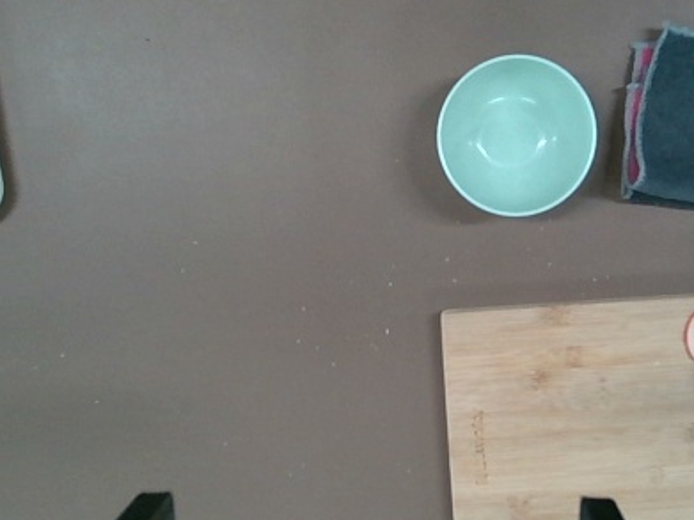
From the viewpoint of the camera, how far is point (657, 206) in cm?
54.9

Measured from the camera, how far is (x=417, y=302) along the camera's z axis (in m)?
0.586

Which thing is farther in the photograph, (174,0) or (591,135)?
(174,0)

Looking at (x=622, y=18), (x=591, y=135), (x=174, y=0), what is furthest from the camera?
(x=174, y=0)

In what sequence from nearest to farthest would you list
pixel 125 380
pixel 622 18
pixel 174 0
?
pixel 622 18 < pixel 174 0 < pixel 125 380

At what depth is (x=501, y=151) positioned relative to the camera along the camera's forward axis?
54.6 cm

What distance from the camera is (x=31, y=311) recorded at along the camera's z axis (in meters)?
0.630

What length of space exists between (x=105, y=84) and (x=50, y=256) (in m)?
0.155

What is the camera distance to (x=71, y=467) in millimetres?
646

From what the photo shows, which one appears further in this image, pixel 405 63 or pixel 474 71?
pixel 405 63

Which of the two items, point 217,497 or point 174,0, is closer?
point 174,0

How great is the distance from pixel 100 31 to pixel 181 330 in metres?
0.257

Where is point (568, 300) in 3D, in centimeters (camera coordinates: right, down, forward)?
(18.9, 3.5, 56.9)

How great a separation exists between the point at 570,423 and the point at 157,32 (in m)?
0.474

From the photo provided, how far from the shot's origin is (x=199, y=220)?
600 mm

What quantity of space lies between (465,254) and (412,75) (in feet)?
0.506

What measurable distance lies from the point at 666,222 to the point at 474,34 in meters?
0.223

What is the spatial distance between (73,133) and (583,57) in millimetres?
426

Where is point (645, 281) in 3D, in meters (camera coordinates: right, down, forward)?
(0.253, 0.018, 0.558)

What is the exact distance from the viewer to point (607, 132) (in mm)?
546

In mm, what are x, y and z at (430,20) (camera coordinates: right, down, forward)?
(68, -194, 551)

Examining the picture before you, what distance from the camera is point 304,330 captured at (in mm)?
602

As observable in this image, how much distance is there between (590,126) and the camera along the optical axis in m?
0.496
